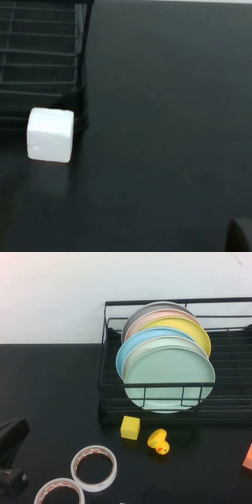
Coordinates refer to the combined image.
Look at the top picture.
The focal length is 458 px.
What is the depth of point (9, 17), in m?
0.462
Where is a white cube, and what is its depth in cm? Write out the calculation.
Location: (51, 134)
Endpoints: (47, 161), (52, 109)
Size in the image = sqrt((52 - 47)^2 + (161 - 109)^2) = 52 px
Actual size ≈ 3.8 cm
Depth = focal length * actual size / size in the image = 458 * 3.8 / 52 = 33.5 cm
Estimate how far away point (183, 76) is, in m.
0.429
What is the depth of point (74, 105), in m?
0.353
